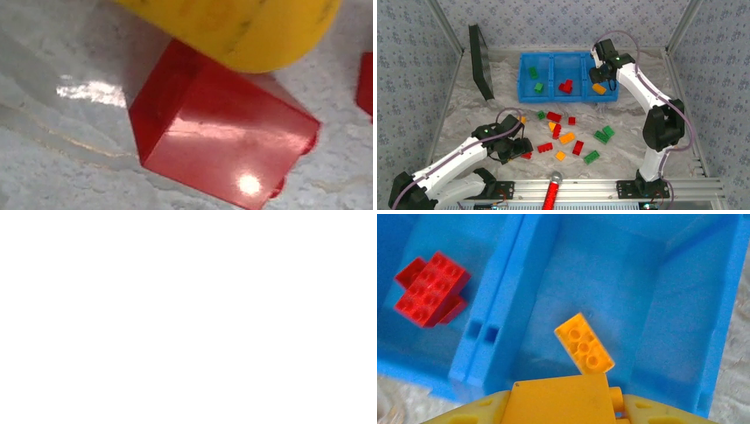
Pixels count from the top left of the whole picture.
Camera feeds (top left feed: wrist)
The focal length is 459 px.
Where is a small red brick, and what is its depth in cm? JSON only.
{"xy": [221, 125], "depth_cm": 11.4}
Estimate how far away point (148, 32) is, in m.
0.13
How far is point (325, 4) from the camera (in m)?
0.11
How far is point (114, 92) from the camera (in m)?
0.14
